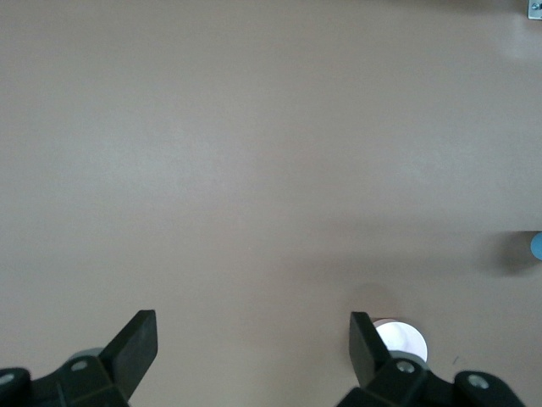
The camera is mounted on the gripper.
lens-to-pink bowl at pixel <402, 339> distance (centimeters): 62
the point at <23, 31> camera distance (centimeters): 60
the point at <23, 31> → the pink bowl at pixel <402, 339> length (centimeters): 90
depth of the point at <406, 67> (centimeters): 60
